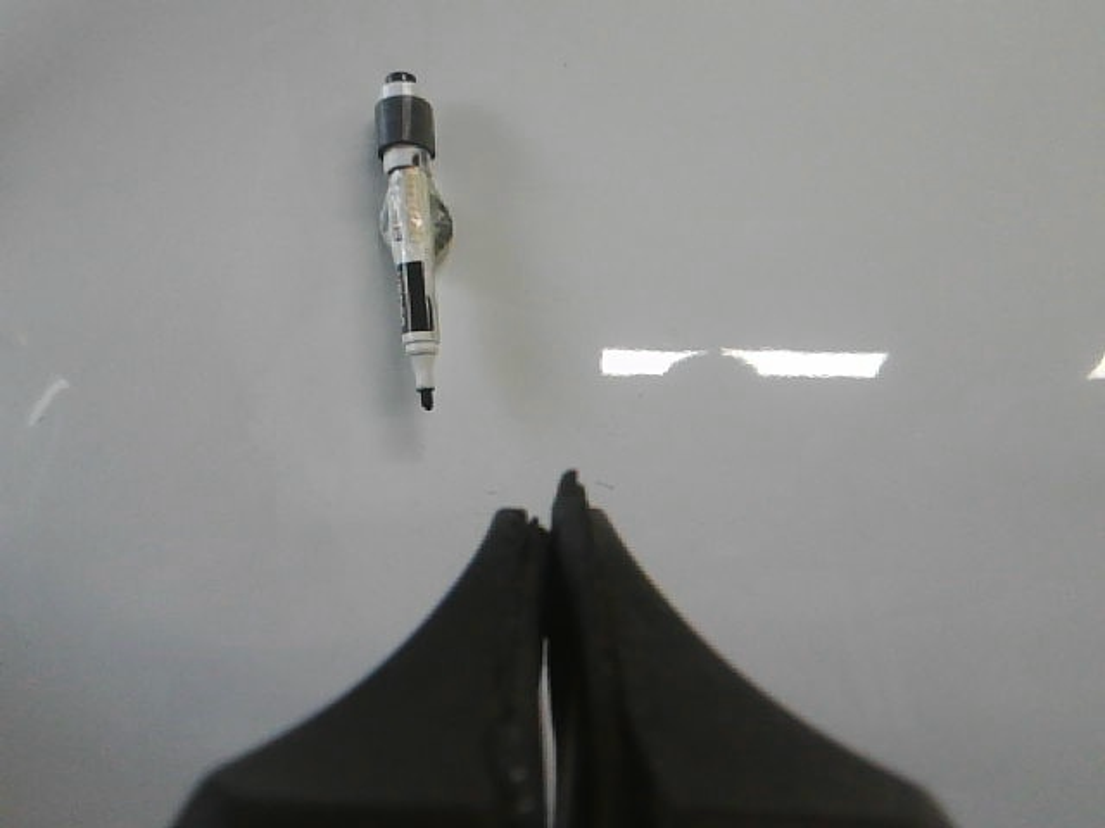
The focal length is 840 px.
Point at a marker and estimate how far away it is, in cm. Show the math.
Position in the image: (411, 233)
Edges: (390, 73), (439, 344)
Size in pixels = sqrt((439 - 390)^2 + (344 - 73)^2) = 275 px
True size: about 11.3 cm
Distance from the camera = focal length * true size / size in pixels = 840 * 11.3 / 275 = 34.5 cm
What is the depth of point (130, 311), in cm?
36.4
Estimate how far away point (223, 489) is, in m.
0.36
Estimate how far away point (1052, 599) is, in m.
0.35
